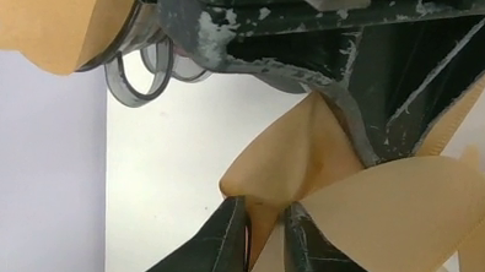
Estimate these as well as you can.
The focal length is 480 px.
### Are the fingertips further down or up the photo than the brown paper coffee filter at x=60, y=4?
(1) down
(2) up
1

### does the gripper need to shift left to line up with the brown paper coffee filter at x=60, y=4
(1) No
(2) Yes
2

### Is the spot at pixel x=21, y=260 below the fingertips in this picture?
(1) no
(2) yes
2

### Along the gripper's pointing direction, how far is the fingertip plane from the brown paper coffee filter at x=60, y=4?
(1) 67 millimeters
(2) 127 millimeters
2

